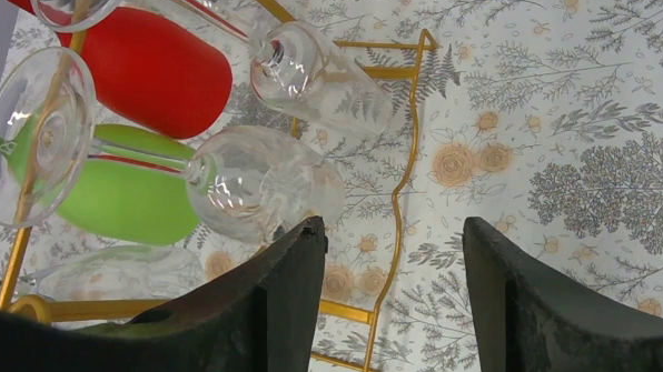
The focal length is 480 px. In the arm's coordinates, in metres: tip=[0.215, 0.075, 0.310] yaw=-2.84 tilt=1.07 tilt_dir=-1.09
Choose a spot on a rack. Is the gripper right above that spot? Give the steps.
Rack: at (360, 317)
Spot straight below the gripper: (503, 240)
Gap right in the picture ≈ -0.122 m
Gap up in the picture ≈ -0.067 m
Picture right, in the arm's axes = (cos(yaw), sin(yaw)) = (cos(-2.84), sin(-2.84)) = (-0.955, -0.297)
Picture up, in the arm's axes = (-sin(yaw), cos(yaw)) = (0.297, -0.955)
Move = gap right × picture right + gap up × picture up = -0.122 × (-0.955, -0.297) + (-0.067) × (0.297, -0.955) = (0.097, 0.100) m
New position = tip + move = (0.215, 0.075) + (0.097, 0.100) = (0.312, 0.175) m
Distance to move = √(0.097² + 0.100²) = 0.139 m
Lined up (within 0.02 m)? 0.139 ≥ 0.02, so no
